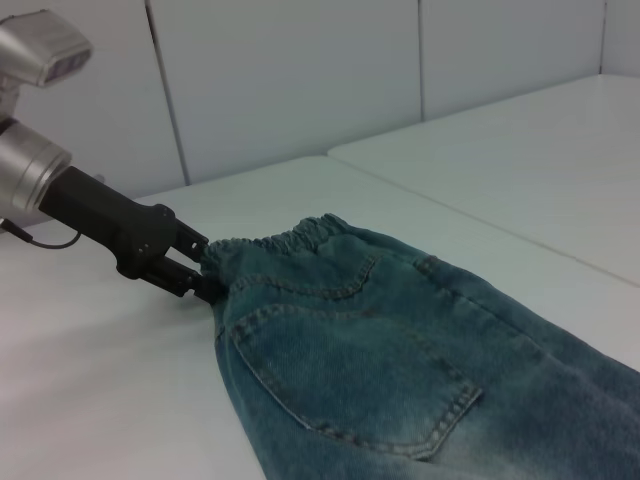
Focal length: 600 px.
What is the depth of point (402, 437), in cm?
34.0
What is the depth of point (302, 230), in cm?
55.6
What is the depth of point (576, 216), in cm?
59.2
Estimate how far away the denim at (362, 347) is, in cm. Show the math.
Physical size ≈ 25.1 cm
Edge pixels: (215, 347), (590, 347)
Apparent size = 590 - 215 = 375 px
Depth = focal length · physical size / apparent size = 600 · 25.1 / 375 = 40.2 cm
